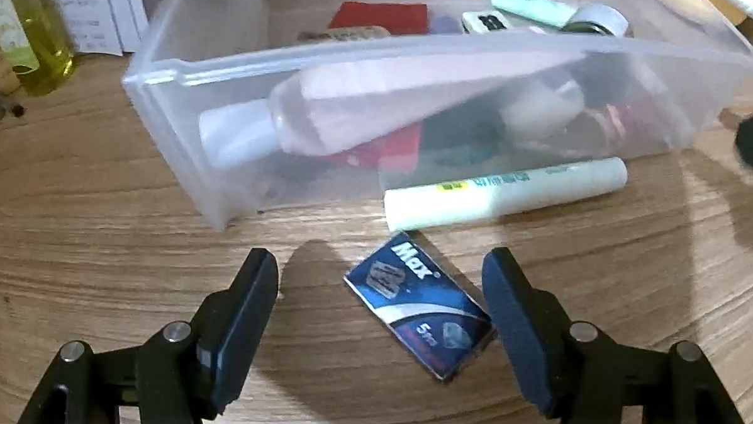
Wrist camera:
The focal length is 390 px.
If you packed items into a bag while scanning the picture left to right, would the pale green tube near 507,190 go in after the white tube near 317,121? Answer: Yes.
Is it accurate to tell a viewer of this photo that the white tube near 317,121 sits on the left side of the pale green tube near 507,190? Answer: Yes.
